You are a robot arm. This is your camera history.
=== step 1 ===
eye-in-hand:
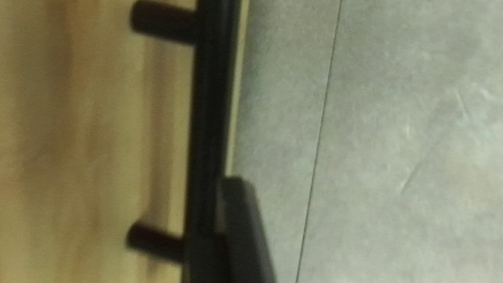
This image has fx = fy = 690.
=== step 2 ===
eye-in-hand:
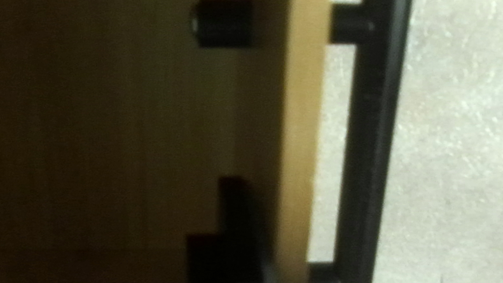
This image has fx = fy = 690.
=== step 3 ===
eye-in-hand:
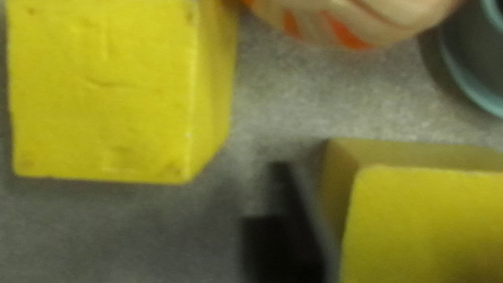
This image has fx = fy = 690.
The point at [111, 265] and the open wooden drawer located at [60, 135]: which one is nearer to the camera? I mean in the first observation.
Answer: the open wooden drawer located at [60, 135]
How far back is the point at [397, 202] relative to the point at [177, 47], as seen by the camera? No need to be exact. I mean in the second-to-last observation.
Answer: 2 in
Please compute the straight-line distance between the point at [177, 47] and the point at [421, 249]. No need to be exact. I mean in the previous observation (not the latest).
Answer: 5 in
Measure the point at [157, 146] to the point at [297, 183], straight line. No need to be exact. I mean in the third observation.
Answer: 1 in
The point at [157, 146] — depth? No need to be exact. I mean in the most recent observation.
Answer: 5 in
